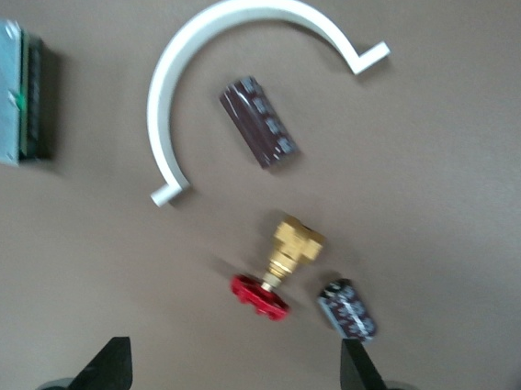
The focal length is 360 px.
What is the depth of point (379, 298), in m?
0.296
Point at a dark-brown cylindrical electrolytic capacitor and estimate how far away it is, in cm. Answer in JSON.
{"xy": [248, 106], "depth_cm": 24.7}
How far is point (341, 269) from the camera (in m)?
0.294
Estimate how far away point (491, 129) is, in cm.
25.4
